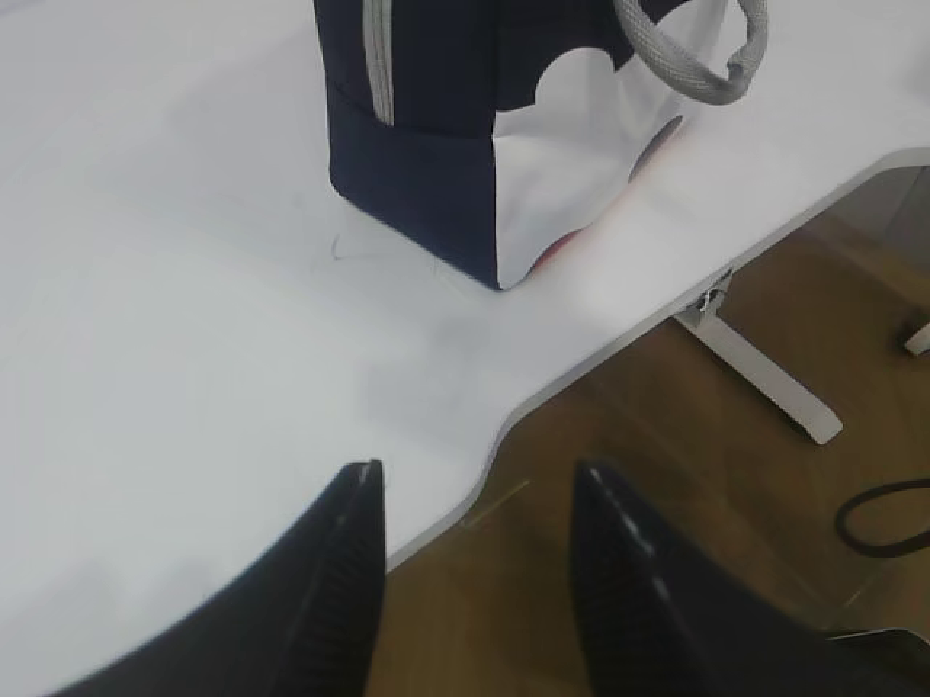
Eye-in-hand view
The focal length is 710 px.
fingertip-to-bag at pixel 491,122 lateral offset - 1cm right
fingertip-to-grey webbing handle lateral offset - 9cm right
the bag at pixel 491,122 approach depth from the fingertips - 25cm
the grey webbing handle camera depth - 32cm
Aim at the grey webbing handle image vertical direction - up
